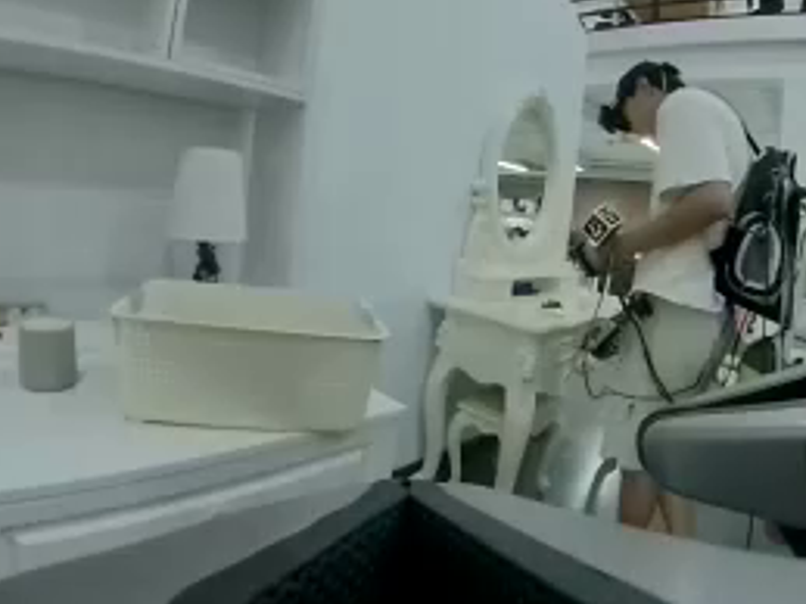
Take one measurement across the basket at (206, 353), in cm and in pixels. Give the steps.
Real size ≈ 32.3 cm
Opposite edges: (119, 347), (374, 368)
Size in the image = √((374 − 119)² + (368 − 347)²) = 256 px
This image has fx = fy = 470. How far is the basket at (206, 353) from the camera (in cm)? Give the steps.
Depth = focal length × real size ÷ size in the image = 470 × 32.3 ÷ 256 = 59.3 cm
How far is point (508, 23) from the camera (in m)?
1.732
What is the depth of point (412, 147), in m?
1.468
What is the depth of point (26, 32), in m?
0.567
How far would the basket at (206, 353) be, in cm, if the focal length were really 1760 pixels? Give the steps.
Depth = focal length × real size ÷ size in the image = 1760 × 32.3 ÷ 256 = 222.1 cm
